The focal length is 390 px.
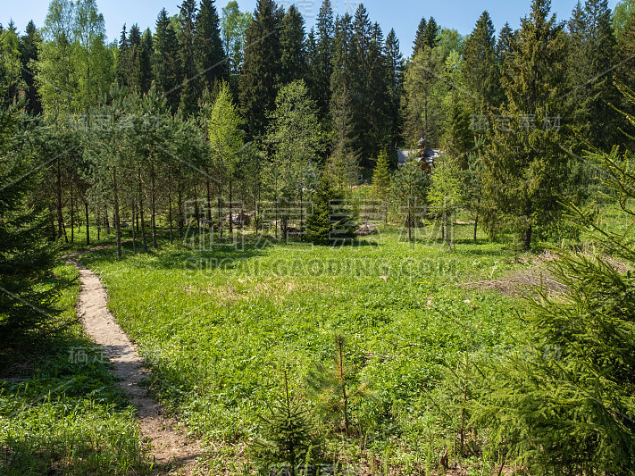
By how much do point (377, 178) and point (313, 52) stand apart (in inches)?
1457

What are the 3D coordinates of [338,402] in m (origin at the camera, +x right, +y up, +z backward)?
(0.34, -2.72, -6.50)

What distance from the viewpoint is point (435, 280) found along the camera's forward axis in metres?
17.4

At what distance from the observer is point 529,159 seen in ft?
74.1

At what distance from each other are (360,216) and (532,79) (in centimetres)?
2598

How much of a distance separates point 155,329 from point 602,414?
1229cm

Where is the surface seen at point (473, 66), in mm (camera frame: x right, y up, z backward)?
(22934, 25160, -57592)

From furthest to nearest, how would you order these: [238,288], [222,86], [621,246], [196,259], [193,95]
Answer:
[193,95] > [222,86] > [196,259] > [238,288] > [621,246]

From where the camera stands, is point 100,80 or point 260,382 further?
point 100,80

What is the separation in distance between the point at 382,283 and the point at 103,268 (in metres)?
16.6

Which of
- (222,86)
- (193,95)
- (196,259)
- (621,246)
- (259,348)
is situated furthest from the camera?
(193,95)

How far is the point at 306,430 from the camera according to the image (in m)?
5.34

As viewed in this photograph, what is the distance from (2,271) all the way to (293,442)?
331 inches

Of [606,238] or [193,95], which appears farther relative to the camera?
[193,95]

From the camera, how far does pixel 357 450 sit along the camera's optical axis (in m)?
6.35

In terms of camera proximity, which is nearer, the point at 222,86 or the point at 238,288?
the point at 238,288

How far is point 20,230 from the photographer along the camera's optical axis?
31.7 ft

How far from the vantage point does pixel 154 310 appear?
14789 millimetres

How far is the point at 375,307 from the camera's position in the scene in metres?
13.8

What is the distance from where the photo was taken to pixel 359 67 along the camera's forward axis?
65.9 m

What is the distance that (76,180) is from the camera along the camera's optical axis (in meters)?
33.6

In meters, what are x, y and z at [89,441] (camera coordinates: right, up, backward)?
(-3.73, -3.33, -6.42)

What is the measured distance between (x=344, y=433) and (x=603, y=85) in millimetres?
56165
